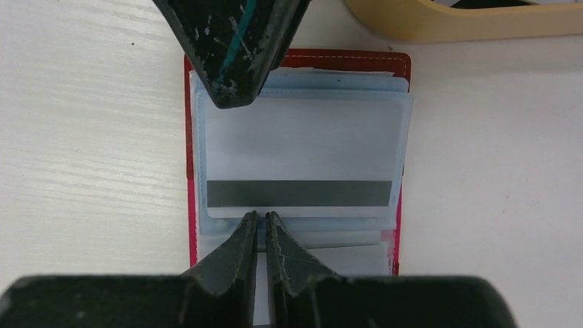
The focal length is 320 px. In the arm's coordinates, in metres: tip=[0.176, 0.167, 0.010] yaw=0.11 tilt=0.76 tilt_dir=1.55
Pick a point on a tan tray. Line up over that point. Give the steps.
Tan tray: at (409, 20)
Where the gripper would land: (259, 213)
Gap right in the image ≈ 0.055 m
Gap up in the image ≈ 0.081 m
Image right, in the arm's axes = (cos(yaw), sin(yaw)) = (cos(0.11), sin(0.11)) = (0.994, 0.110)
Image up, in the arm's axes = (-sin(yaw), cos(yaw)) = (-0.110, 0.994)
Move = gap right × image right + gap up × image up = 0.055 × (0.994, 0.110) + 0.081 × (-0.110, 0.994) = (0.046, 0.087) m
Target = tip + move = (0.176, 0.167) + (0.046, 0.087) = (0.222, 0.254) m
Length of the move = √(0.046² + 0.087²) = 0.098 m
Lined up before moving (within 0.02 m)? 0.098 ≥ 0.02, so no
